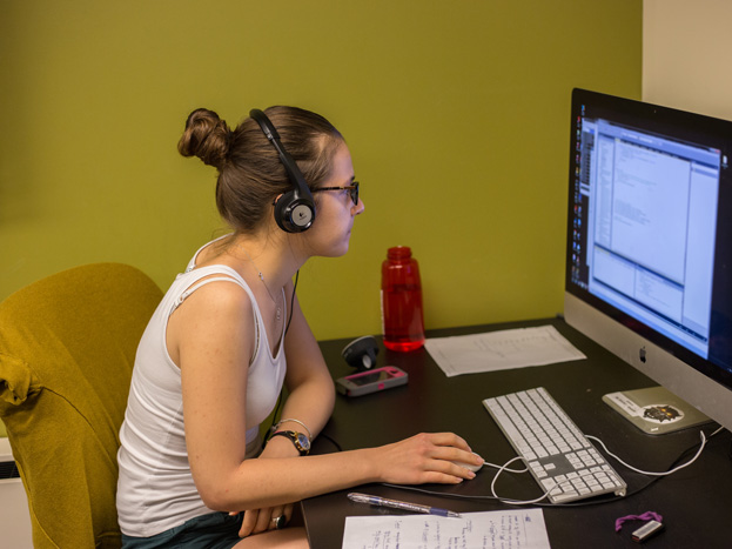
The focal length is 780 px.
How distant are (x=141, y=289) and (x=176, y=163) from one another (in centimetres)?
33

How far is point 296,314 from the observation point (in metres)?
1.59

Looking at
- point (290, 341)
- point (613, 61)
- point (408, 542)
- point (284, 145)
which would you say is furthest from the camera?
point (613, 61)

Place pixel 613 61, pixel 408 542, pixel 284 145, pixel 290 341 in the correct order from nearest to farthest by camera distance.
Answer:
pixel 408 542 < pixel 284 145 < pixel 290 341 < pixel 613 61

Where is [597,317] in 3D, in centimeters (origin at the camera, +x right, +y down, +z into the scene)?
(46, 9, 153)

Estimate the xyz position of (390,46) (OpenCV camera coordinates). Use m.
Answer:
(0.06, -0.52, 1.78)

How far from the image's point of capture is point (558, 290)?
2013mm

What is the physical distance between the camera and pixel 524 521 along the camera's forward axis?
109cm

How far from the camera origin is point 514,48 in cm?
183

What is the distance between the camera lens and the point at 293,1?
1724 mm

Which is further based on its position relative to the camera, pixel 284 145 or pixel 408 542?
pixel 284 145

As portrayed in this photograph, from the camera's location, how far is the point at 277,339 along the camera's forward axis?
1460 millimetres

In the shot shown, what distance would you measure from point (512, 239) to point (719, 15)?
69 centimetres

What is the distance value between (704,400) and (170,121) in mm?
1231

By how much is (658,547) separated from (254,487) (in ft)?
1.90

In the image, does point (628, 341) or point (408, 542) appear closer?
point (408, 542)

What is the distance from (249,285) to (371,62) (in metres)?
0.71

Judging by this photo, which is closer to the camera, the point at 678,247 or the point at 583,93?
the point at 678,247

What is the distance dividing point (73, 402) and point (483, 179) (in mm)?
1065

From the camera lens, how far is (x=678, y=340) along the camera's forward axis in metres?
1.25

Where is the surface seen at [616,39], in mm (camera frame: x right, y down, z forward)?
(599, -562, 1860)

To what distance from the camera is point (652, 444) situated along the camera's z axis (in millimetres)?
1275

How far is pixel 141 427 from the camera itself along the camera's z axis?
1.35 metres
